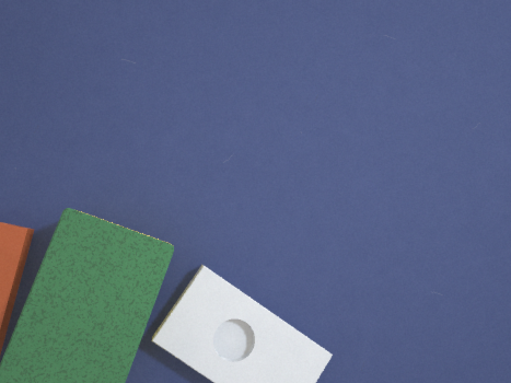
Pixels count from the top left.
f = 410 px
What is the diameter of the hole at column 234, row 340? Approx. 2 centimeters.
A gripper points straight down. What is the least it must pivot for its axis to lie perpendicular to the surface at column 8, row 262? Approx. 0°.
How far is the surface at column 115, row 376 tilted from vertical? Approx. 90°.
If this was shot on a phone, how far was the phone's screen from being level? Approx. 13°.
